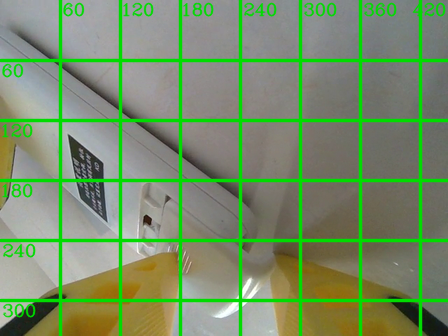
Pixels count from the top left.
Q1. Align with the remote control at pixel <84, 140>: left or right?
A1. left

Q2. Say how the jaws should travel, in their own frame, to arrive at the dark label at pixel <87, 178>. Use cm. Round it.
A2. left: 5 cm, then up: 2 cm, then forward: 2 cm

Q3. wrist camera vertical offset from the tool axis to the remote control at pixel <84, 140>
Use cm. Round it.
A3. up: 4 cm

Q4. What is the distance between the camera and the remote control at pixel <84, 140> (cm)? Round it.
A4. ~9 cm

